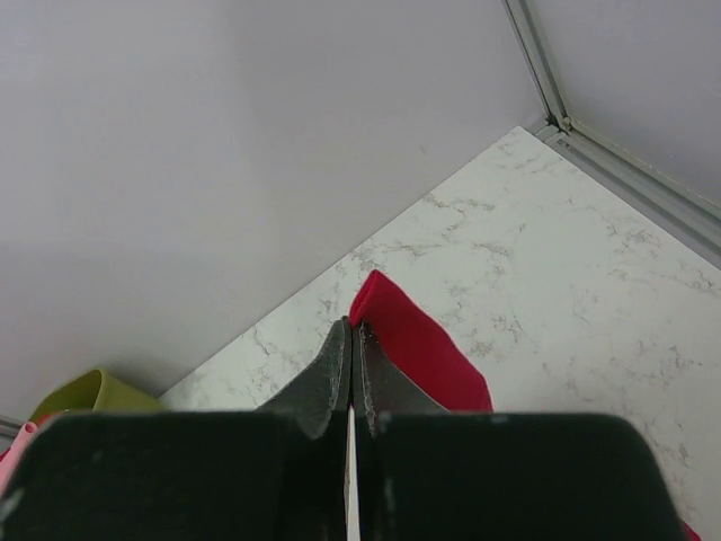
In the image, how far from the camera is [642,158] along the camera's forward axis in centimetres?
58.5

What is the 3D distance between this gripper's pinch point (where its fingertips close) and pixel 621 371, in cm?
41.5

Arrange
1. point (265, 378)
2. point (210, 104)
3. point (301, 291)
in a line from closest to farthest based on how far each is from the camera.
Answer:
1. point (210, 104)
2. point (265, 378)
3. point (301, 291)

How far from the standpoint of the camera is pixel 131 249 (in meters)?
0.720

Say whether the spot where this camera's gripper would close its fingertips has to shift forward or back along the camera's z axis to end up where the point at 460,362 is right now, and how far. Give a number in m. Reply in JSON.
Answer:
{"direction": "forward", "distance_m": 0.035}

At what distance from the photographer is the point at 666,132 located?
19.85 inches

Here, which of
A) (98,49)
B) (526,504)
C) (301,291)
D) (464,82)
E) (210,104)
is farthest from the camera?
(301,291)

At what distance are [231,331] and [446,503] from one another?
0.905 metres

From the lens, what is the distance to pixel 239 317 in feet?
2.849

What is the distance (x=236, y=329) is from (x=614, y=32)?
76.9 cm

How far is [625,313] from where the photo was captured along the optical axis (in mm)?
479

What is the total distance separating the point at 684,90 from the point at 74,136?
2.389 feet

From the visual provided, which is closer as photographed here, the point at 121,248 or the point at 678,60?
the point at 678,60

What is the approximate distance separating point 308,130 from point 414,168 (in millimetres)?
197

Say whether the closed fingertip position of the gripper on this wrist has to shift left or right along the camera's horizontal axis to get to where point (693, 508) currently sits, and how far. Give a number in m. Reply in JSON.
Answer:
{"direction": "right", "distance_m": 0.281}

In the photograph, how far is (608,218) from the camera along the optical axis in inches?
21.80

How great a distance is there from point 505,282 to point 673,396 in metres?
0.231

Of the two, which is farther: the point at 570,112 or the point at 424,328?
the point at 570,112

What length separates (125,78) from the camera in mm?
565

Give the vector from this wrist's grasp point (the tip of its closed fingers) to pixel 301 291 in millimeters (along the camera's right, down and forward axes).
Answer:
(-109, 17, 705)

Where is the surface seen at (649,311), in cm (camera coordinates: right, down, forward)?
(31.1, 4.3, 46.6)

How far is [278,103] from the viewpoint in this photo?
0.632m

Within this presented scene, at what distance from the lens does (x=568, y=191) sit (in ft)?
2.016

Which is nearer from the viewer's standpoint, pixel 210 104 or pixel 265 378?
pixel 210 104

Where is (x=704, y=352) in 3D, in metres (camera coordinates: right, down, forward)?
(0.332, 0.077, 0.417)

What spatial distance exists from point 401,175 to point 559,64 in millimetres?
285

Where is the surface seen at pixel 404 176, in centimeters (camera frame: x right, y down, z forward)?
(8.0, -16.4, 76.1)
